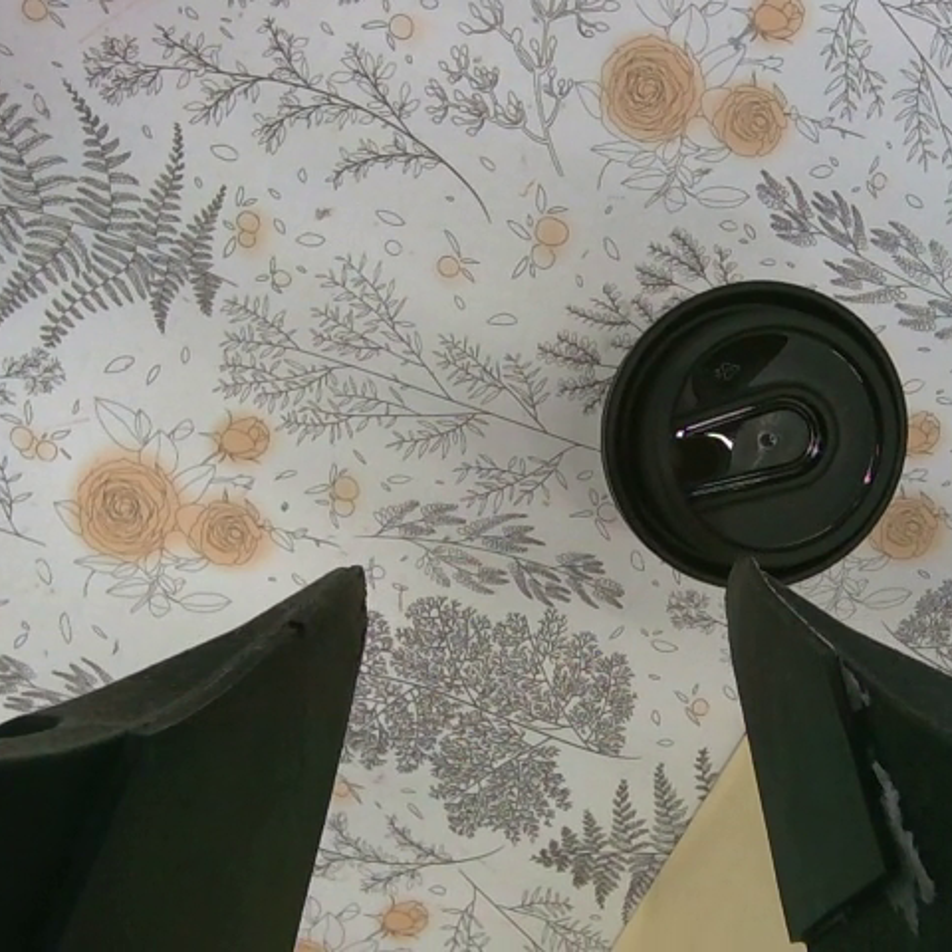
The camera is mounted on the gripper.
Query: aim check on the glossy black round lid, tolerance 1 inch
(yes/no)
Result: no
Query: Tell me the distance from the viewpoint to the glossy black round lid.
Result: around 8.5 inches
